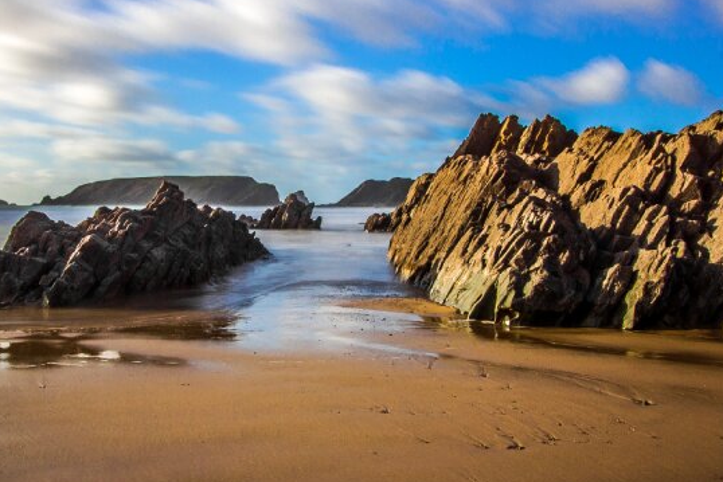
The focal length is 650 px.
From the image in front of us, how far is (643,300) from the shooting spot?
15875 millimetres

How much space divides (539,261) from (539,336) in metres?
2.42

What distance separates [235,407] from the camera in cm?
827

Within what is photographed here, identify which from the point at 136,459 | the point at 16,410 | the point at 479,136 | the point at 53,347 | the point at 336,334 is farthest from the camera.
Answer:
the point at 479,136

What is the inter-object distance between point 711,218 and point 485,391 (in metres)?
10.7

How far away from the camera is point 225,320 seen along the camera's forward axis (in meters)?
17.1

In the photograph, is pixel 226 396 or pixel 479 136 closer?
pixel 226 396

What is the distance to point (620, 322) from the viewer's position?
16130mm

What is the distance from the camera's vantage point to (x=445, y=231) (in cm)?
2817

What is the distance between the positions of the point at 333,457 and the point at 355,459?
219 mm

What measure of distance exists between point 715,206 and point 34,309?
18696 mm

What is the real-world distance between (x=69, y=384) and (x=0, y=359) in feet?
9.26

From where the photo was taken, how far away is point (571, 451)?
721 cm

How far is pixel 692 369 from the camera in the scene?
11.7 meters

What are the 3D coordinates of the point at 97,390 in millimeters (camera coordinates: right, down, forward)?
(-3795, 2147, 9003)

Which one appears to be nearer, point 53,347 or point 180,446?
point 180,446

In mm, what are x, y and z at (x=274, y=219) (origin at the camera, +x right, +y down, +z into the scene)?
(-10661, -2558, 77857)

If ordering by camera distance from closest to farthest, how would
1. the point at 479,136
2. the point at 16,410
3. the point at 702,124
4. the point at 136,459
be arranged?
the point at 136,459, the point at 16,410, the point at 702,124, the point at 479,136

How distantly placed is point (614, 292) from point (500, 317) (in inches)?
104

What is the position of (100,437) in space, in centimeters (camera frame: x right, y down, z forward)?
(-289, 217, 695)

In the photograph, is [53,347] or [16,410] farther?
[53,347]

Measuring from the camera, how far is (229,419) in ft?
25.4

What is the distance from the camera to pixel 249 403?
27.9 feet
